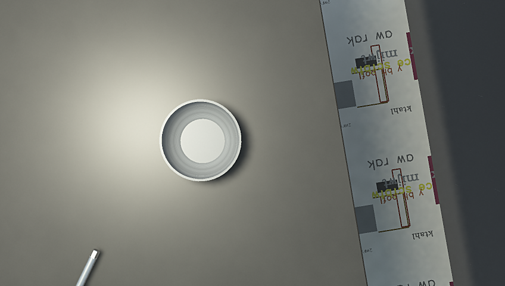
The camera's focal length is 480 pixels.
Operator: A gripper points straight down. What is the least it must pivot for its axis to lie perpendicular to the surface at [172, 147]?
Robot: 40 degrees
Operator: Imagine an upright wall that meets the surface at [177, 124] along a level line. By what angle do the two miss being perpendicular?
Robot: 39 degrees
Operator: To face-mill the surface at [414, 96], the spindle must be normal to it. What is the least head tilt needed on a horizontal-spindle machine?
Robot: 90 degrees
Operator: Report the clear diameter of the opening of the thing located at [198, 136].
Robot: 0.095 m
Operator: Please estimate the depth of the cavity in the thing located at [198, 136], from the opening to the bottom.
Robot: 0.027 m
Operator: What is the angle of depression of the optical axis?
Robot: 88 degrees
